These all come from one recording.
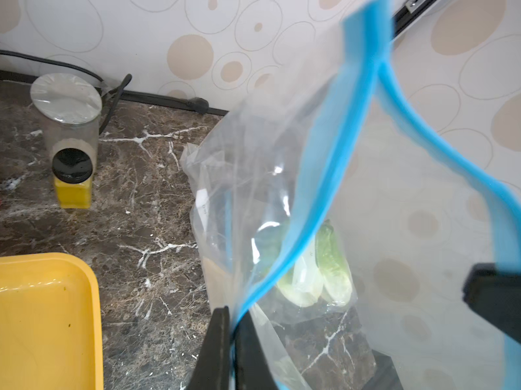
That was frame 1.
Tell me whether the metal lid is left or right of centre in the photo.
left
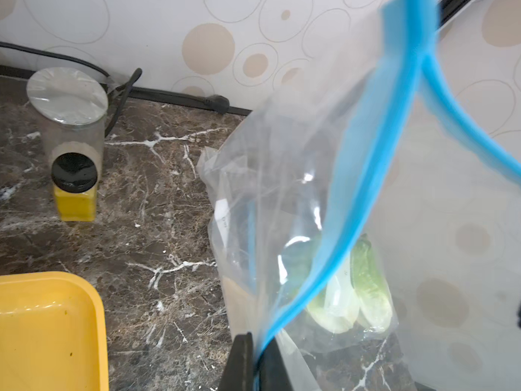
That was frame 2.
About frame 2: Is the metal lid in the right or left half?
left
